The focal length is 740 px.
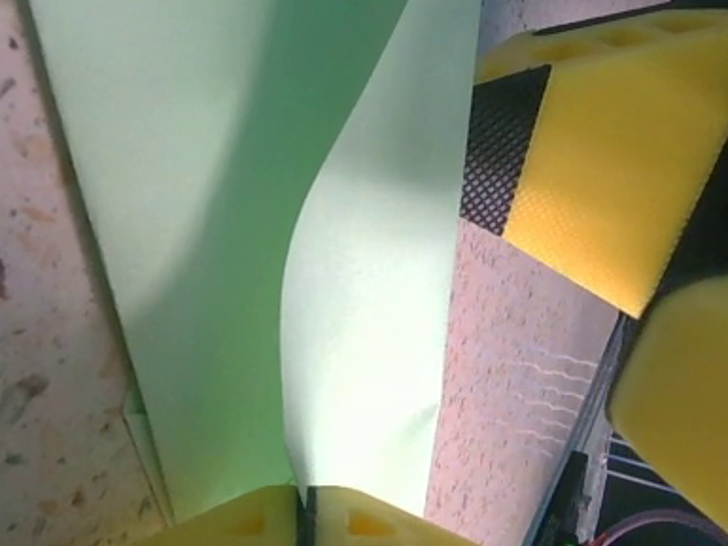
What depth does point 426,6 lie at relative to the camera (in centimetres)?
10.3

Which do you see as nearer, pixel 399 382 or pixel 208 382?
pixel 208 382

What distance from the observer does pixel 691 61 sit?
12.3cm

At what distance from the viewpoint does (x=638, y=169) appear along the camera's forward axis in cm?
13.0

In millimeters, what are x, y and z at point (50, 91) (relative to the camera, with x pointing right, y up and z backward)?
(-28, 16, -62)

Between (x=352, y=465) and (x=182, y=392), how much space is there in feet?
0.125

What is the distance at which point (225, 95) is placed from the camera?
77 mm

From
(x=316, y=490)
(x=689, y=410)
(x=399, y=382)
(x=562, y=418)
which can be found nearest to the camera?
(x=689, y=410)

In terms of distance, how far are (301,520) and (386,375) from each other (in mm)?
39

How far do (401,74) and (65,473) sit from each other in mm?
66

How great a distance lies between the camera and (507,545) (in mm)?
335

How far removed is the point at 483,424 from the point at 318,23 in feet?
0.586

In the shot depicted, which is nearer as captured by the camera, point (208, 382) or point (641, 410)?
point (641, 410)

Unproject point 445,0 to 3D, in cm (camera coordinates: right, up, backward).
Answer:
(1.1, 3.9, -10.6)

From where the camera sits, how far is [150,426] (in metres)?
0.084

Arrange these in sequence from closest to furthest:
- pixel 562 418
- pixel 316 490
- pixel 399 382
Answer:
pixel 316 490 < pixel 399 382 < pixel 562 418

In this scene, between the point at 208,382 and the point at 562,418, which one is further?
the point at 562,418

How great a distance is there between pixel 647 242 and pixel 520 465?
8.03 inches

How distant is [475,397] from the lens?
0.739 ft

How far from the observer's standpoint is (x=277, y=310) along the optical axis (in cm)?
9.4

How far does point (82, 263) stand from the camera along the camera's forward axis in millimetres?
69

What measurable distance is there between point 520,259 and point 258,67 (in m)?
0.176

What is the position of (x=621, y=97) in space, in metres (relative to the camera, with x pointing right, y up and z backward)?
(0.042, 0.029, -0.123)
